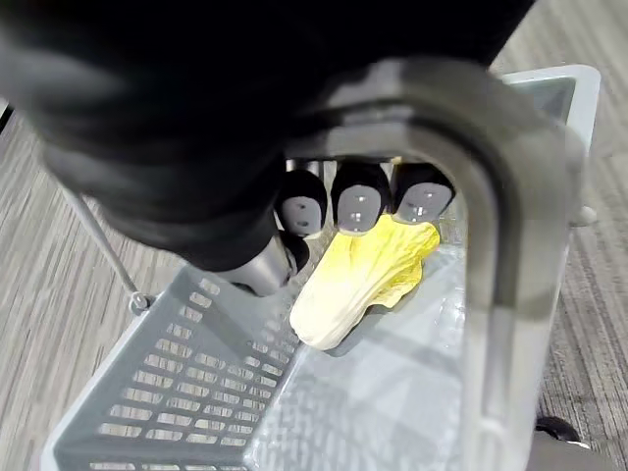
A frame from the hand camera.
sensor-to-handle at column 490, row 255 distance ... 5.5 centimetres
pixel column 277, row 327 depth ... 33.5 centimetres
range to pixel column 334, row 95 ... 5.9 centimetres
pixel column 330, row 373 depth ... 33.6 centimetres
real distance the handle at column 490, row 255 to pixel column 480, row 266 ... 0.3 centimetres
depth order pixel column 365, row 331 vs pixel column 495, row 450 - farther ... Pixel column 365, row 331
pixel column 480, row 266 distance from viewpoint ... 5.8 centimetres
pixel column 208, row 232 depth estimate ... 7.0 centimetres
